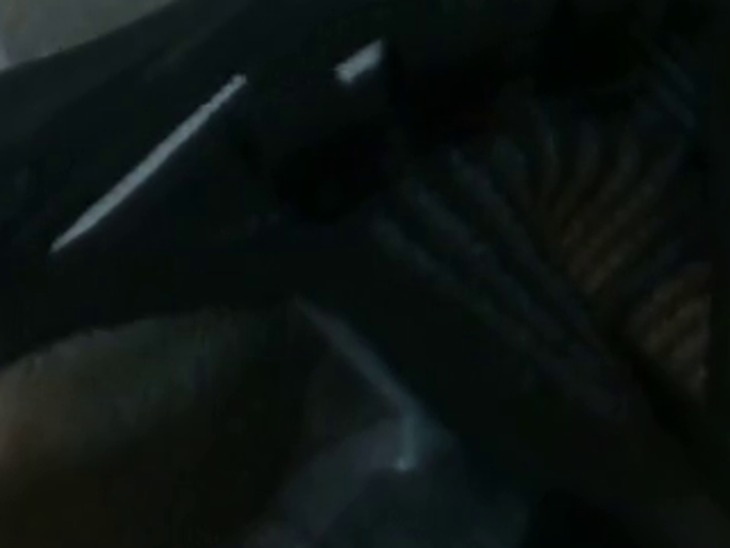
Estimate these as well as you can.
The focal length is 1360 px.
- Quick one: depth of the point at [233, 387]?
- Estimated at 7.6 inches.
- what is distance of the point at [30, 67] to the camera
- 7.1 inches or so.
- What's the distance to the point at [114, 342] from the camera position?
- It's roughly 7.6 inches from the lens.
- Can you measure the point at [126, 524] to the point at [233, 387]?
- It comes to 1.0 inches.
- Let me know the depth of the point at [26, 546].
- It's roughly 7.8 inches from the lens.
